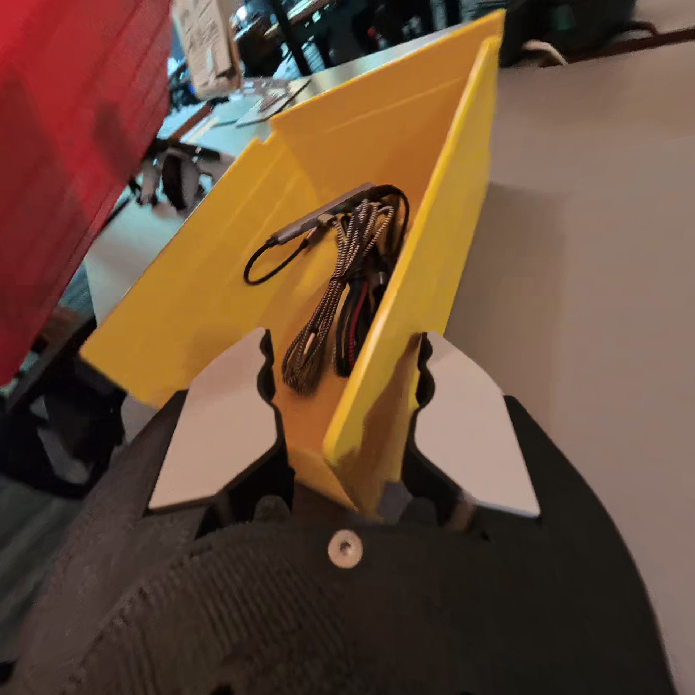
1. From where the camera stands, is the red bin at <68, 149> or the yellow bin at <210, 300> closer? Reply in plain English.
Of the red bin at <68, 149> and the yellow bin at <210, 300>, the one in front from the camera's view is the red bin.
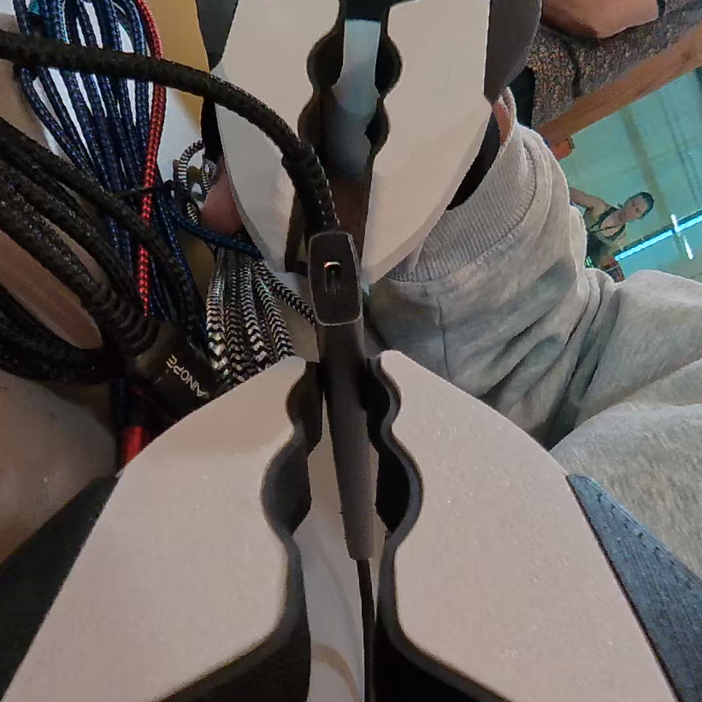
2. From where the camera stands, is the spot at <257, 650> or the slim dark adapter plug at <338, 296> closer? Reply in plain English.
Of the spot at <257, 650> and the slim dark adapter plug at <338, 296>, the one in front from the camera's view is the spot at <257, 650>.
